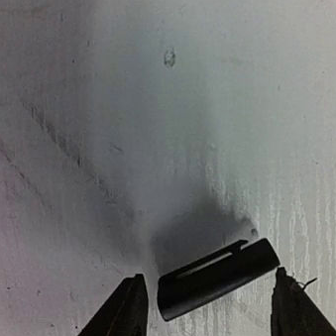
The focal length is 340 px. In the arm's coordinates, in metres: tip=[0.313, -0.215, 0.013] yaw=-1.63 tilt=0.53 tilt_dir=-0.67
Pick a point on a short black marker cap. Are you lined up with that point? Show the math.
Short black marker cap: at (216, 277)
Spot straight below the gripper: (209, 284)
Gap right in the image ≈ 0.003 m
Gap up in the image ≈ 0.001 m
Image right, in the arm's axes = (cos(yaw), sin(yaw)) = (cos(-1.63), sin(-1.63)) = (-0.059, -0.998)
Image up, in the arm's axes = (-sin(yaw), cos(yaw)) = (0.998, -0.059)
Move = gap right × image right + gap up × image up = 0.003 × (-0.059, -0.998) + 0.001 × (0.998, -0.059) = (0.001, -0.003) m
New position = tip + move = (0.313, -0.215) + (0.001, -0.003) = (0.314, -0.218) m
Distance to move = √(0.001² + (-0.003)²) = 0.003 m
Lined up (within 0.02 m)? 0.003 < 0.02, so yes
